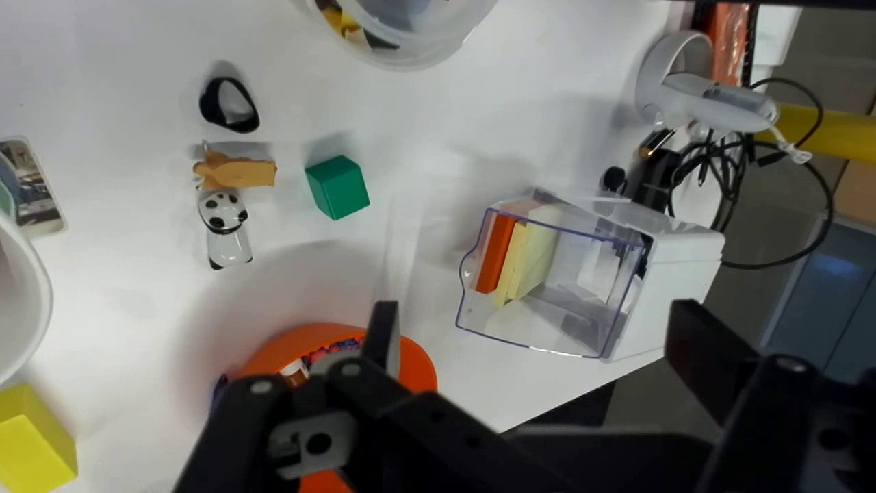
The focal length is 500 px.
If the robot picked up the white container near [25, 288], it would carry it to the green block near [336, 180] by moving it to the right in the frame.
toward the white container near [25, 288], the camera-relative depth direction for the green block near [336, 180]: closer
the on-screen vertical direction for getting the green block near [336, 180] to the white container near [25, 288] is down
